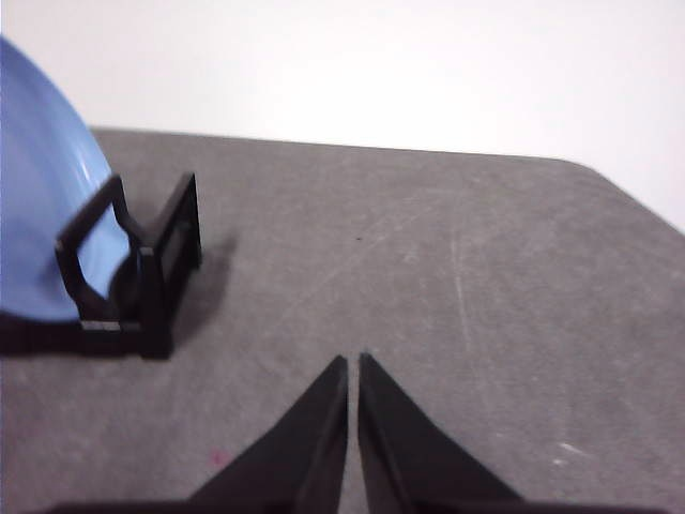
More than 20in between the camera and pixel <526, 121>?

yes

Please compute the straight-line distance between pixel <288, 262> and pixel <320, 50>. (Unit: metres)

0.374m

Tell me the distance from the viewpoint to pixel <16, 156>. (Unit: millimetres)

336mm

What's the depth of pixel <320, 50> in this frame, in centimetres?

65.7cm

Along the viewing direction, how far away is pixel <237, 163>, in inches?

24.0in

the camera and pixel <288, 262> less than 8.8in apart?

no

